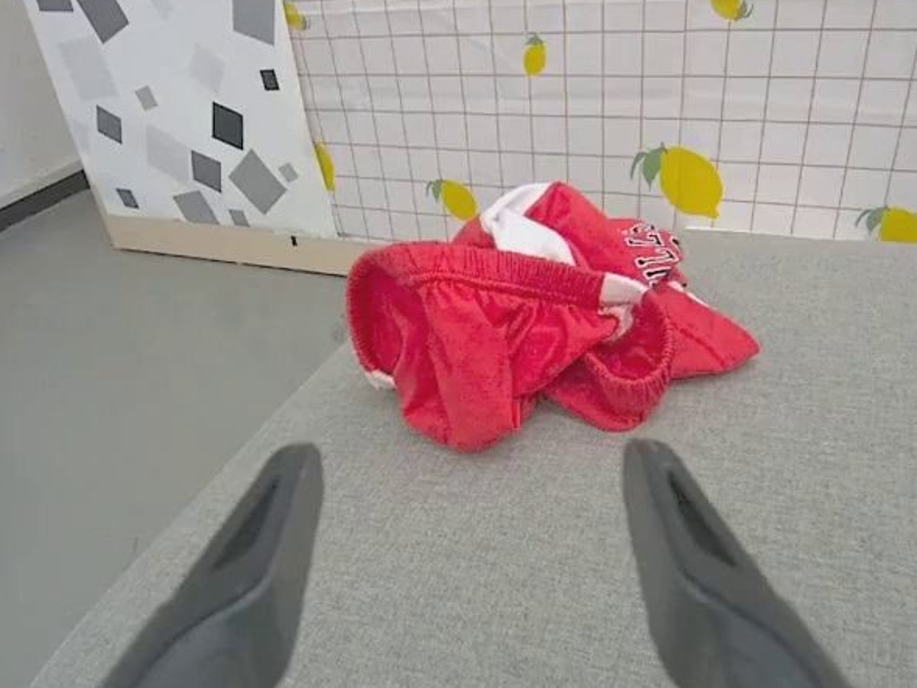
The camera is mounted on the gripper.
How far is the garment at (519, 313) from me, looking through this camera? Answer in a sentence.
The camera is separated from the garment at (519, 313) by 34.0 centimetres.
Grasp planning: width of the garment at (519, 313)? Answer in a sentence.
The garment at (519, 313) measures 16.1 centimetres across.
